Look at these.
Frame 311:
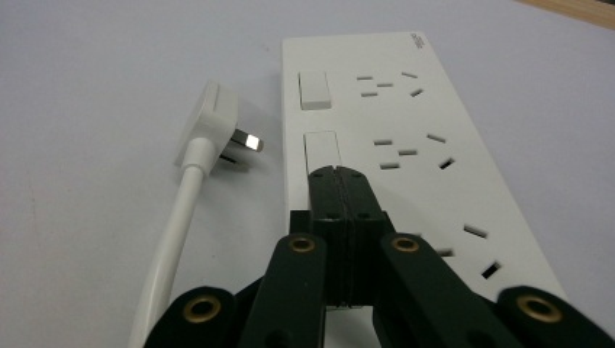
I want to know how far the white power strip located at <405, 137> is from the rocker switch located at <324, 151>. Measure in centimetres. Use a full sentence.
The segment joining the white power strip located at <405, 137> and the rocker switch located at <324, 151> has a length of 4 cm.
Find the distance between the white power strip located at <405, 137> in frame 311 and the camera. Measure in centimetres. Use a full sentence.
Along the camera's viewing axis, the white power strip located at <405, 137> in frame 311 is 13 cm out.
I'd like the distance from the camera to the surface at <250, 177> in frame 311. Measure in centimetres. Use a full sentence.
The depth of the surface at <250, 177> in frame 311 is 15 cm.
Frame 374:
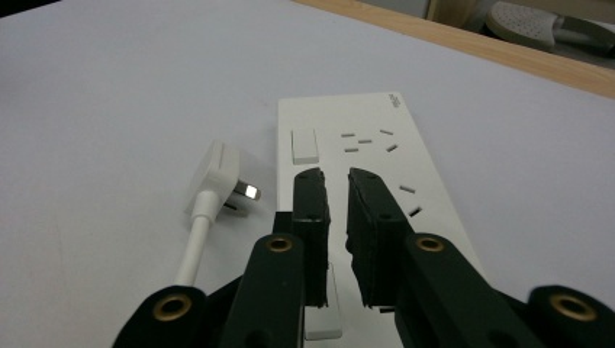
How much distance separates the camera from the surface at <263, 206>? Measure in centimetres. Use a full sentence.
The estimated depth of the surface at <263, 206> from the camera is 18 cm.
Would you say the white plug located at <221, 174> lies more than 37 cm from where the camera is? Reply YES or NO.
NO
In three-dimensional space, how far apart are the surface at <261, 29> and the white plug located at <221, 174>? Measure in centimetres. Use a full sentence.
The straight-line distance between the surface at <261, 29> and the white plug located at <221, 174> is 25 cm.
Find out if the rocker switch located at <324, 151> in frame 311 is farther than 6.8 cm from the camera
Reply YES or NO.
YES
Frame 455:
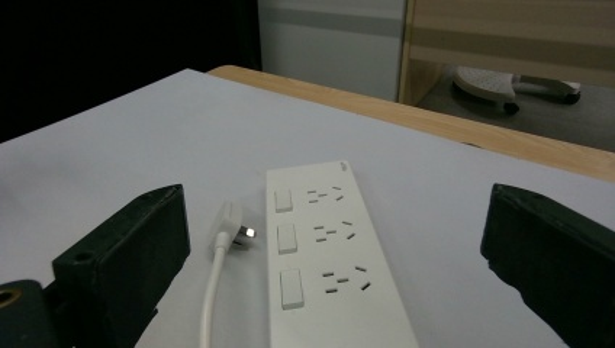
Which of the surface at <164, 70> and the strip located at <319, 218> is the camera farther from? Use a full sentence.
Comparing the surface at <164, 70> with the strip located at <319, 218>, the object at greater depth is the surface at <164, 70>.
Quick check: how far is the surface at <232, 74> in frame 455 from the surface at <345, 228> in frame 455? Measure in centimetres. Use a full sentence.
The direct distance between the surface at <232, 74> in frame 455 and the surface at <345, 228> in frame 455 works out to 52 cm.
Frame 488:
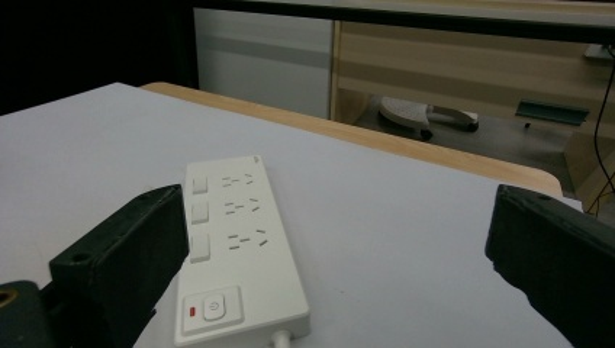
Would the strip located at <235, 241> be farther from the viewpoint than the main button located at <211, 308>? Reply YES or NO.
YES
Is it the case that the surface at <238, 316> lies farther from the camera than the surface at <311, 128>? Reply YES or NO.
NO
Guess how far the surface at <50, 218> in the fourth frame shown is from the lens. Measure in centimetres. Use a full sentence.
Seen from the camera, the surface at <50, 218> in the fourth frame shown lies at a depth of 31 cm.
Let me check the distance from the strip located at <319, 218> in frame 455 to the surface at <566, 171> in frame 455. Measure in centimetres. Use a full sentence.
Taking depth into account, the strip located at <319, 218> in frame 455 and the surface at <566, 171> in frame 455 are 26 cm apart.
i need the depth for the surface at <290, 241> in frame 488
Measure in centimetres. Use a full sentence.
In camera coordinates, the surface at <290, 241> in frame 488 has a depth of 29 cm.
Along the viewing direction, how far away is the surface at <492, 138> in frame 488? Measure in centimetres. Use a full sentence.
In camera coordinates, the surface at <492, 138> in frame 488 has a depth of 183 cm.
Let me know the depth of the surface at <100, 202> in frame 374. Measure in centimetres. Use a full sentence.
The z-distance from the camera to the surface at <100, 202> in frame 374 is 19 cm.
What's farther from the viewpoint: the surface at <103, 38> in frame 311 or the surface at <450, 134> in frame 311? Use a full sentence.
Seen from the camera, of the surface at <103, 38> in frame 311 and the surface at <450, 134> in frame 311 the further one is the surface at <103, 38> in frame 311.
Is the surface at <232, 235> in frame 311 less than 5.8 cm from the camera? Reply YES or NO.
NO
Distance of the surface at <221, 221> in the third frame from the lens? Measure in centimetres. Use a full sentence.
The surface at <221, 221> in the third frame lies at roughly 25 cm from the camera.
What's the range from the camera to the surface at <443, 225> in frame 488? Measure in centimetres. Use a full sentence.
From where the picture was taken, the surface at <443, 225> in frame 488 is about 31 cm away.
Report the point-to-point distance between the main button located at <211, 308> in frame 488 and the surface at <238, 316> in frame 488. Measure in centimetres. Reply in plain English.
Straight-line distance, the main button located at <211, 308> in frame 488 to the surface at <238, 316> in frame 488: 2 cm.
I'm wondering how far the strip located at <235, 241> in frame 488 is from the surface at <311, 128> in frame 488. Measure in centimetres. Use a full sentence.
The direct distance between the surface at <311, 128> in frame 488 and the strip located at <235, 241> in frame 488 works out to 32 cm.
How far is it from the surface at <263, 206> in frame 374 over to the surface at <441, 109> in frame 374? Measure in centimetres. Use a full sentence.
A straight line from the surface at <263, 206> in frame 374 to the surface at <441, 109> in frame 374 would be 16 cm long.
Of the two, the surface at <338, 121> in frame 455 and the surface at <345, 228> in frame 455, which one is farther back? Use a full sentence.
Comparing how far the surface at <338, 121> in frame 455 and the surface at <345, 228> in frame 455 are from the camera, the farther is the surface at <338, 121> in frame 455.
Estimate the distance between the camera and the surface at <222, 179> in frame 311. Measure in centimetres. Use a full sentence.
Looking through the camera, the surface at <222, 179> in frame 311 is about 15 cm away.
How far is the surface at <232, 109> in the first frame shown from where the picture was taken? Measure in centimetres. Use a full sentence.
The camera's distance to the surface at <232, 109> in the first frame shown comes out to 14 cm.
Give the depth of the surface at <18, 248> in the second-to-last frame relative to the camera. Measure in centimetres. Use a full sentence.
The photo places the surface at <18, 248> in the second-to-last frame at a depth of 29 cm.
